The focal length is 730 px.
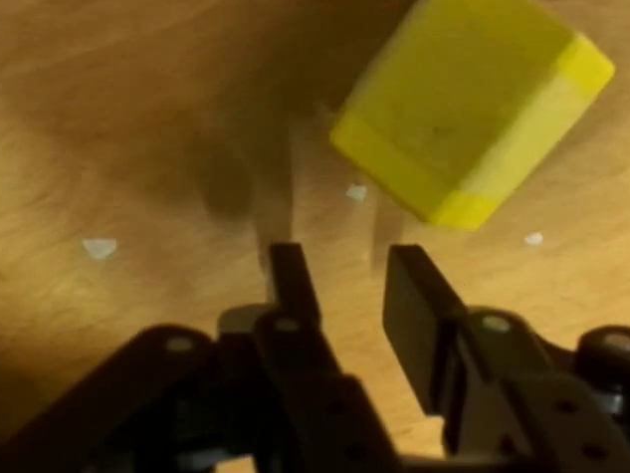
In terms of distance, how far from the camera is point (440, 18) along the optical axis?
0.14 metres

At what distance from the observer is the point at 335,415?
95mm

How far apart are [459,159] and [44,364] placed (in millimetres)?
118

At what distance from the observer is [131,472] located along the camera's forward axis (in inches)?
3.90

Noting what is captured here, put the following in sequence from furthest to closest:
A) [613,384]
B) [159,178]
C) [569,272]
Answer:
[569,272] → [159,178] → [613,384]

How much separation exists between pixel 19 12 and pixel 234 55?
0.04m

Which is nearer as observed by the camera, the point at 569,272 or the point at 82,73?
the point at 82,73

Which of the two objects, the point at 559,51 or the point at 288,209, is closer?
the point at 559,51

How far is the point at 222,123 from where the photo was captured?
164mm

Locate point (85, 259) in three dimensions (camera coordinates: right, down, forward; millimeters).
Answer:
(-56, 6, 173)

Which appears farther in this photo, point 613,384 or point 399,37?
point 399,37

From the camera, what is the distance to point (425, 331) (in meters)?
0.14

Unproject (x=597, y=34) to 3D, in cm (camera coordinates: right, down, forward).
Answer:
(6.3, -4.6, 17.4)

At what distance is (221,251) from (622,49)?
0.341ft

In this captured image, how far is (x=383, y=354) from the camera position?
20.9 cm

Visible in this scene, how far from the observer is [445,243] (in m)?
0.19

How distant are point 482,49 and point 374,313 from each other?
84 millimetres

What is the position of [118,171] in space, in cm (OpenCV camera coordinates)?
(-4.5, -1.5, 16.4)

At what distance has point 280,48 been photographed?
15.8cm

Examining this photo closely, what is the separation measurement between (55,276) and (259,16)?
3.12 inches

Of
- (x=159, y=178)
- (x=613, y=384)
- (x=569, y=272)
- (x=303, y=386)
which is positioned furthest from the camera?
(x=569, y=272)

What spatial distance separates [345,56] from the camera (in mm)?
163

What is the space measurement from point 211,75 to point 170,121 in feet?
0.05
